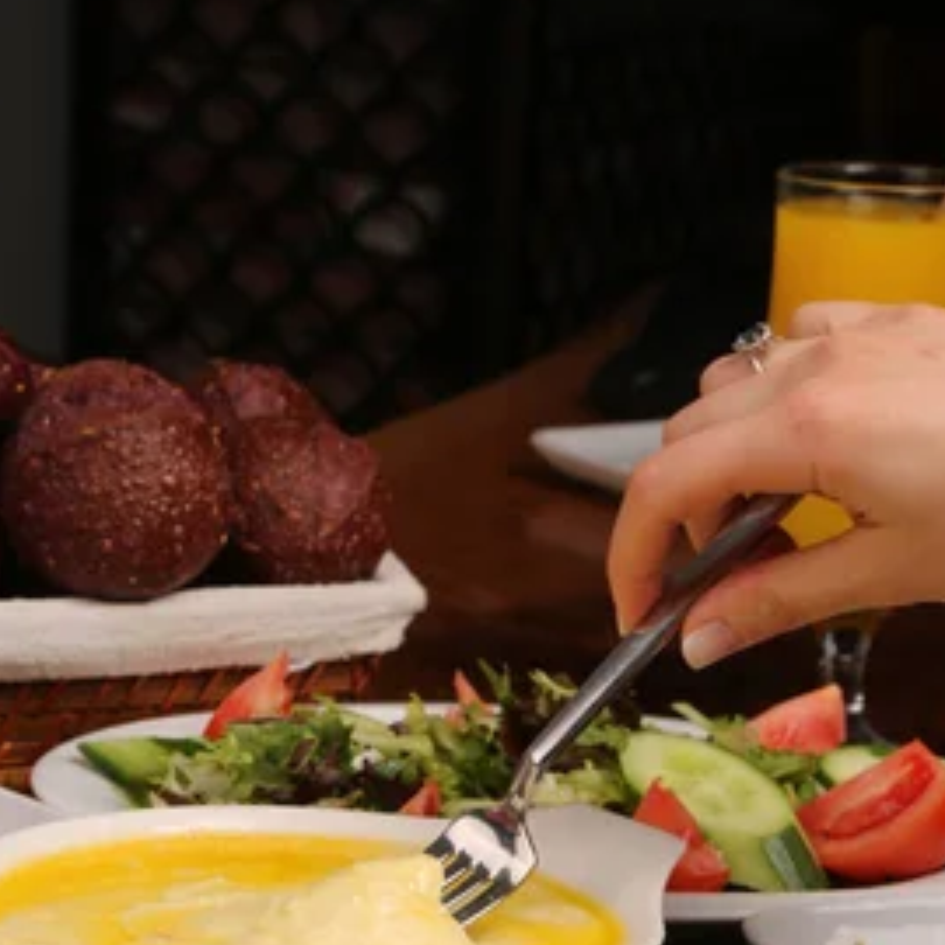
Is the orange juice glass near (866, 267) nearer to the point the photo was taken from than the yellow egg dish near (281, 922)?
Nope.
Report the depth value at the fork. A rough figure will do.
Its depth is about 4 feet.
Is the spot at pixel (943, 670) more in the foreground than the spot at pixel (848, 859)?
Nope.
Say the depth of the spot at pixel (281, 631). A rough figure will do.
It's about 4 feet away.
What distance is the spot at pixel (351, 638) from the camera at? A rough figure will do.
It's about 4 feet away.
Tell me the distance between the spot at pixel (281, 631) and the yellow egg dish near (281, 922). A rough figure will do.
That's roughly 1 foot.
